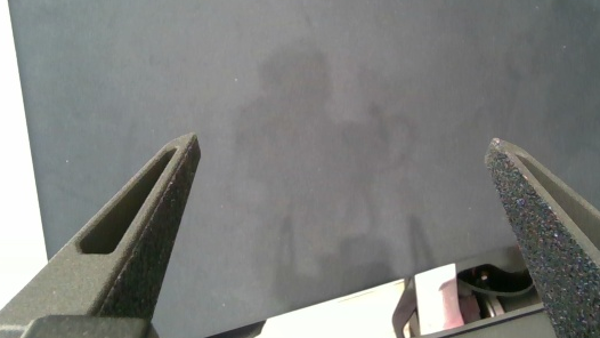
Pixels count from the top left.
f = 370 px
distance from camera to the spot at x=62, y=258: 8 cm.
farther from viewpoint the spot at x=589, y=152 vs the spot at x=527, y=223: The spot at x=589, y=152.
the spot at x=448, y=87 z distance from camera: 32 cm.
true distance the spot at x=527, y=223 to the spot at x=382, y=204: 22 cm.
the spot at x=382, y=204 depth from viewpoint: 31 cm.
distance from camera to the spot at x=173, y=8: 36 cm.
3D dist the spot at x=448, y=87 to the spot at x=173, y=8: 27 cm.
